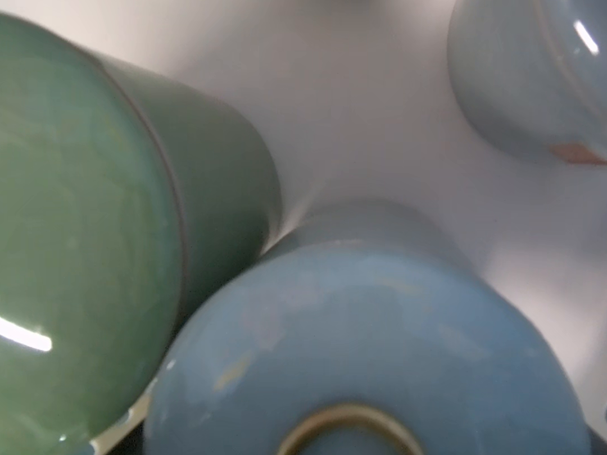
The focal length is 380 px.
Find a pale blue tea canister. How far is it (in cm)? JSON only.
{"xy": [366, 424], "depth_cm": 5.4}
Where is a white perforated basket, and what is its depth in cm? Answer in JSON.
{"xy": [587, 242], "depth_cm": 14.6}
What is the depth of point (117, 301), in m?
0.062
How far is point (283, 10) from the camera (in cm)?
13.9
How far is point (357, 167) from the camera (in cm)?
14.5
